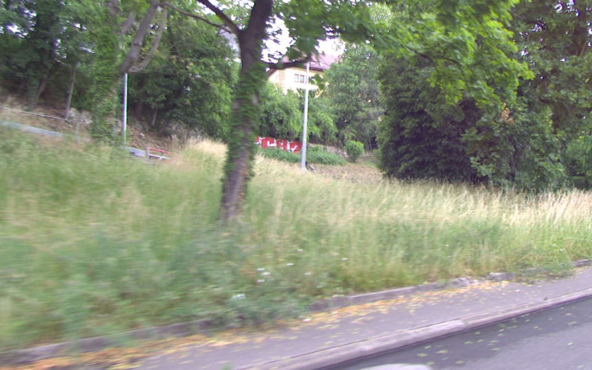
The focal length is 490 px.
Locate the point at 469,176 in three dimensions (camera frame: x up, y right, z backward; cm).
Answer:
(45, 959, -2636)

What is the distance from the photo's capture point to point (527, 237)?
985 centimetres

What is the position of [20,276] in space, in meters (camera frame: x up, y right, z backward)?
(-0.87, -2.69, -5.13)

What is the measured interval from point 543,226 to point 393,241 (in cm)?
372

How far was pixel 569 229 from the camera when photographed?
9993 millimetres

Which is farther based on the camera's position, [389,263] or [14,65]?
[14,65]

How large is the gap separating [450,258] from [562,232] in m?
4.03

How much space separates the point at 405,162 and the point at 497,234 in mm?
19488

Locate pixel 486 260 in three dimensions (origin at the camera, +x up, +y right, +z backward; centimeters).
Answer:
(-127, 333, -832)

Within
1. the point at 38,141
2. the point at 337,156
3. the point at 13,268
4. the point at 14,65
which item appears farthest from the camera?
the point at 337,156

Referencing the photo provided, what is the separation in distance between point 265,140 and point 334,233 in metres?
53.3

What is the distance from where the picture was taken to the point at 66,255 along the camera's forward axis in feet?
19.7

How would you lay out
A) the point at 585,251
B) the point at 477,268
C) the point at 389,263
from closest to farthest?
the point at 389,263
the point at 477,268
the point at 585,251

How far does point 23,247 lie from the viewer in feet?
17.5

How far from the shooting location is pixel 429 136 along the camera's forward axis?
2783cm

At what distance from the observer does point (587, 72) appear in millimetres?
14502

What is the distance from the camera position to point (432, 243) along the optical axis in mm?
8337

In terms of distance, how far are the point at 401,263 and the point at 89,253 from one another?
164 inches

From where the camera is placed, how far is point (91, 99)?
66.4 feet

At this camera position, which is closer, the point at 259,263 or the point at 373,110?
the point at 259,263

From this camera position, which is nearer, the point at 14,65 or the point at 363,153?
the point at 14,65

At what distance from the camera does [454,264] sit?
25.9ft

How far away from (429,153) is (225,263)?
2372 cm
